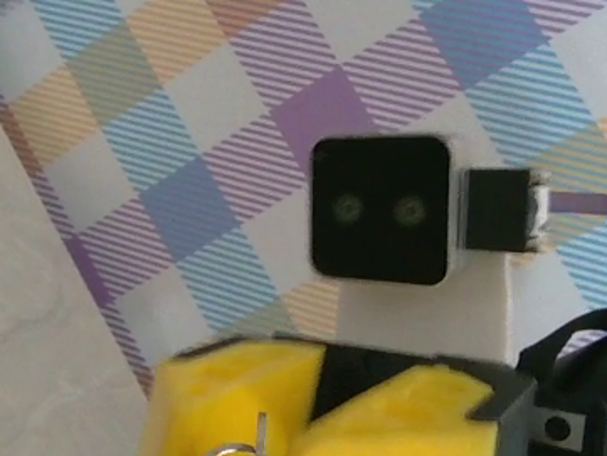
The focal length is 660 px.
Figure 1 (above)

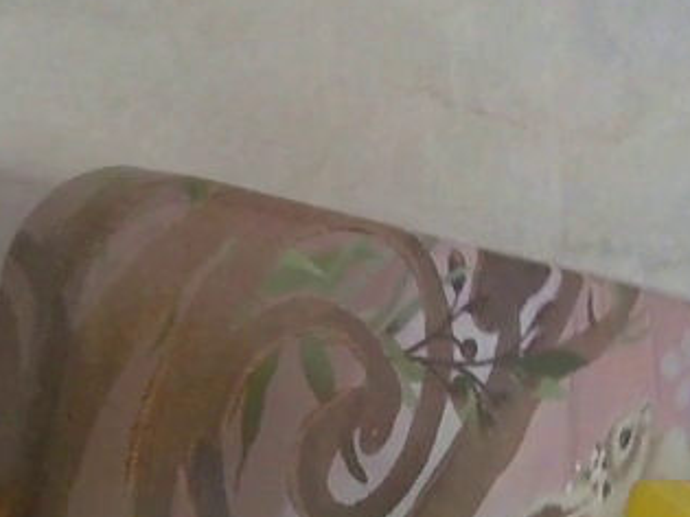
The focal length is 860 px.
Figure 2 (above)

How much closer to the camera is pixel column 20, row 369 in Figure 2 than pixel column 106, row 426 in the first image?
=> 50.5 cm
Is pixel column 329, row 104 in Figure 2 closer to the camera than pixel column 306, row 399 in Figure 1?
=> no
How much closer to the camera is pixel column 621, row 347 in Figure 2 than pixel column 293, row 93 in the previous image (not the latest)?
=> 54.3 cm
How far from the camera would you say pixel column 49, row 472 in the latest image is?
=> 8.4 cm
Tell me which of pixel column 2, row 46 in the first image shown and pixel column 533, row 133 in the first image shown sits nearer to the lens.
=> pixel column 533, row 133 in the first image shown
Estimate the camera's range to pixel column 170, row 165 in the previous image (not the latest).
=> 72.9 cm
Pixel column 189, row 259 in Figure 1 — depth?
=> 72.9 cm
